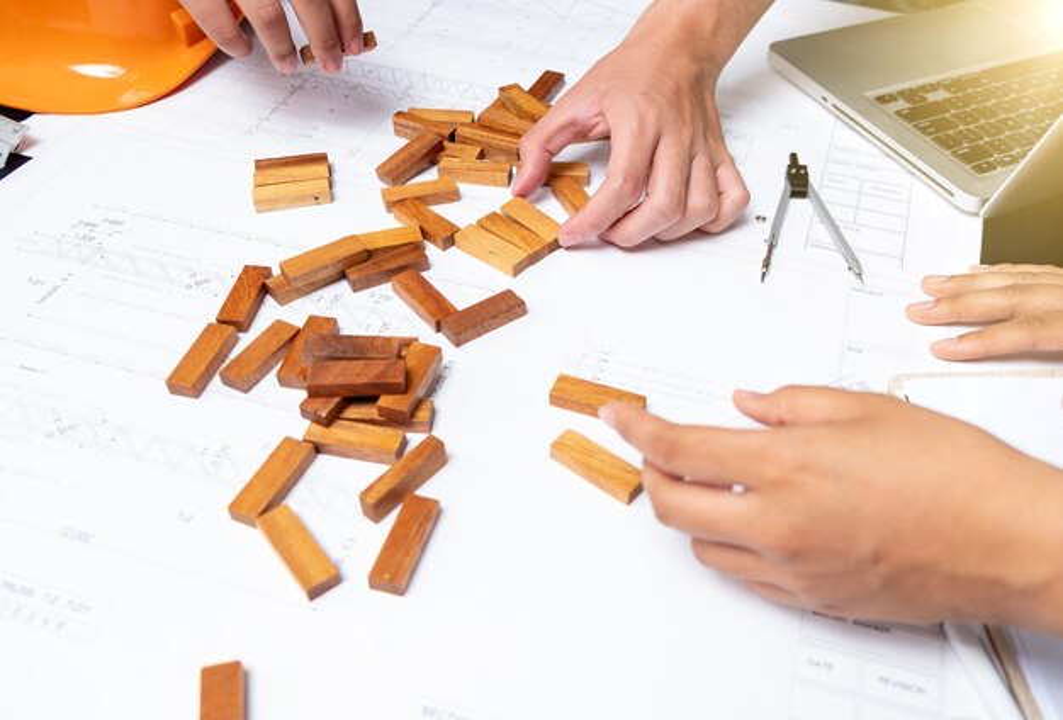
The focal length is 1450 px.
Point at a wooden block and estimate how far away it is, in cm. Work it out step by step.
Pixel: (355, 377)
Edge pixels: (306, 379), (404, 376)
Span in pixels = sqrt((404 - 306)^2 + (379 - 376)^2) = 98 px
True span: about 4.9 cm
Distance = focal length * true span / span in pixels = 1450 * 4.9 / 98 = 72.5 cm
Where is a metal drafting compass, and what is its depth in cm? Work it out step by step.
Pixel: (824, 214)
Edge pixels: (787, 167), (860, 281)
Span in pixels = sqrt((860 - 787)^2 + (281 - 167)^2) = 135 px
True span: about 8.1 cm
Distance = focal length * true span / span in pixels = 1450 * 8.1 / 135 = 87.0 cm
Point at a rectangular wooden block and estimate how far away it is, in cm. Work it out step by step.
Pixel: (357, 442)
Edge pixels: (303, 435), (404, 447)
Span in pixels = sqrt((404 - 303)^2 + (447 - 435)^2) = 102 px
True span: about 5.0 cm
Distance = focal length * true span / span in pixels = 1450 * 5.0 / 102 = 71.1 cm
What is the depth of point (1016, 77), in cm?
93.0
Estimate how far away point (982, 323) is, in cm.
77.6
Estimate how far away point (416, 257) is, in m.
0.812
